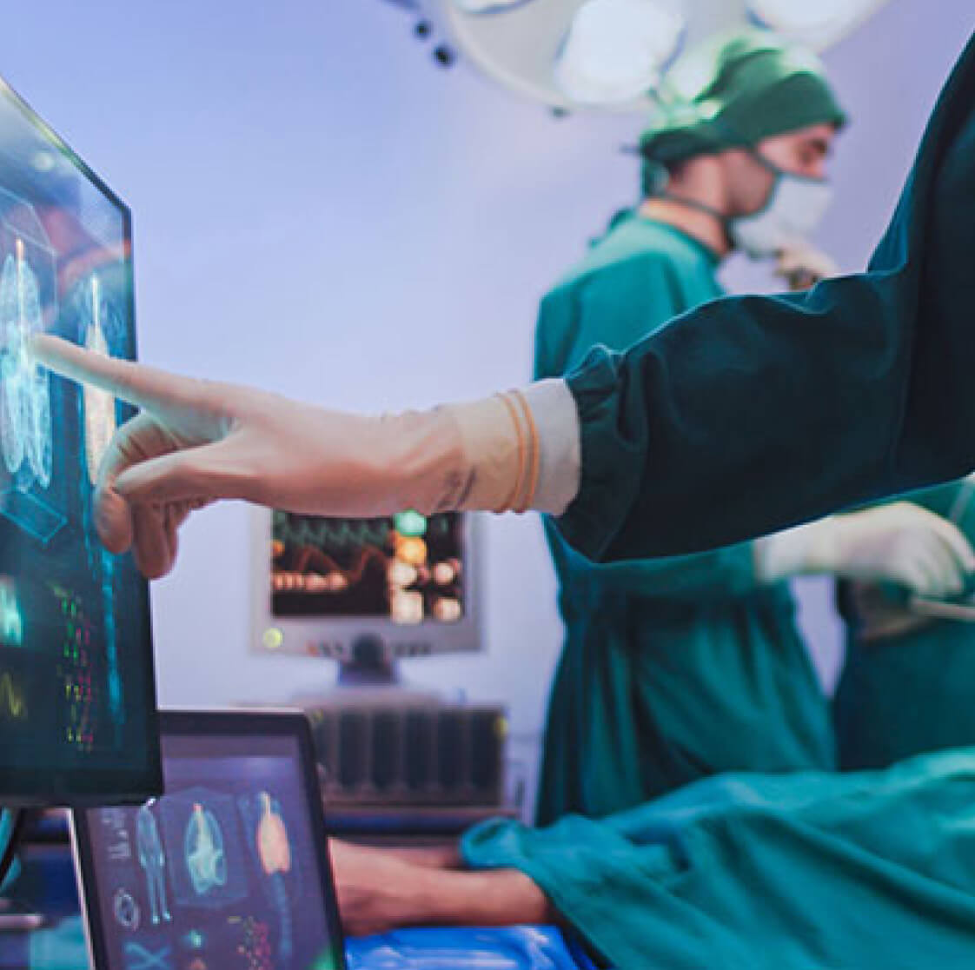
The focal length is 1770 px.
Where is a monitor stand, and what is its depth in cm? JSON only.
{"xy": [368, 679], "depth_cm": 235.3}
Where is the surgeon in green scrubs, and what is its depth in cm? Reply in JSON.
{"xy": [717, 607], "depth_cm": 191.0}
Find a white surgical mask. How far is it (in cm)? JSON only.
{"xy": [782, 215], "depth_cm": 214.7}
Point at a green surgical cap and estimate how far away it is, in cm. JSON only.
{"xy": [741, 102], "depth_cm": 208.1}
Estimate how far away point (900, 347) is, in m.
1.26
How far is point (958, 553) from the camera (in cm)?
195.8
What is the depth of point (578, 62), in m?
2.26
